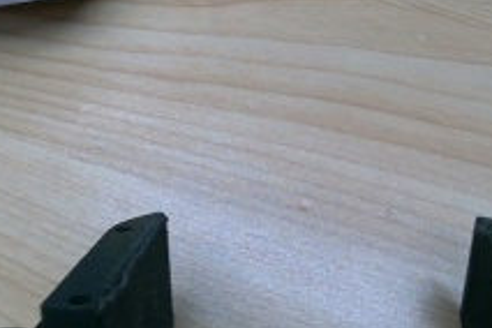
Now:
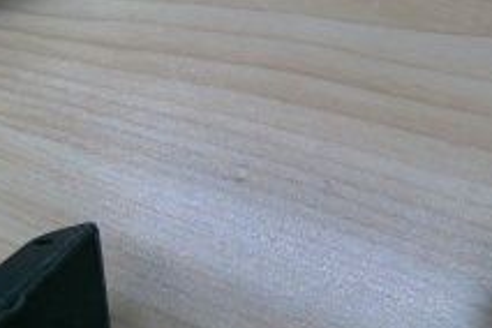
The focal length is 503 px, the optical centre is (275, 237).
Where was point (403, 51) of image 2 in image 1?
[450, 83]
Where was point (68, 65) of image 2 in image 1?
[127, 97]
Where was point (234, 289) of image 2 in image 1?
[306, 317]
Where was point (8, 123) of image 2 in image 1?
[72, 154]
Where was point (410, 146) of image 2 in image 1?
[465, 175]
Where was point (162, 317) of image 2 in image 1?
out of view
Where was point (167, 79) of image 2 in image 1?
[225, 111]
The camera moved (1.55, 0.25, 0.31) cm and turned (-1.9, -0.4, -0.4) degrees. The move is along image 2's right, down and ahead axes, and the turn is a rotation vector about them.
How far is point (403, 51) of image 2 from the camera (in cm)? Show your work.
Same point in image 1: (450, 83)
Lens distortion: small
Corrected for the turn = (450, 83) rotated by (1.9, 0.4, 0.4) degrees = (457, 65)
Shift in x = 457 - 403 = 54 px
Pixels from centre = 457 - 275 = 182 px
Depth = (focal length × move right - pixels from centre × move ahead) / shift = (503 × 1.55 - 182 × 0.31) / 54 = (779.65 - 56.42) / 54 = 723.23 / 54 = 13.4 cm
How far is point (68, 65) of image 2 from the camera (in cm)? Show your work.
Same point in image 1: (127, 97)
Lens distortion: small
Corrected for the turn = (127, 97) rotated by (1.9, 0.4, 0.4) degrees = (130, 78)
Shift in x = 130 - 68 = 62 px
Pixels from centre = 130 - 275 = -145 px
Depth = (focal length × move right - pixels from centre × move ahead) / shift = (503 × 1.55 - (-145) × 0.31) / 62 = (779.65 - (-44.95)) / 62 = 824.6 / 62 = 13.3 cm
